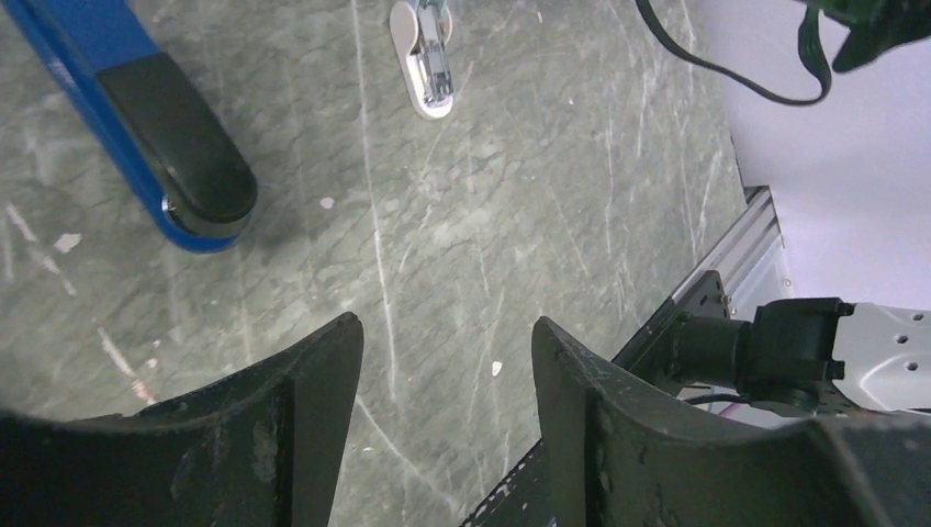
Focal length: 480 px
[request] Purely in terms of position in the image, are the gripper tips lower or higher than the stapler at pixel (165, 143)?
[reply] In the image, the gripper tips appear lower than the stapler at pixel (165, 143).
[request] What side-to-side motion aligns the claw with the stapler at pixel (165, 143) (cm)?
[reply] Roughly 9.8 centimeters to the left.
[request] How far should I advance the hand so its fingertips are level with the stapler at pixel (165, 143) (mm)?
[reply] 54 millimeters forward.
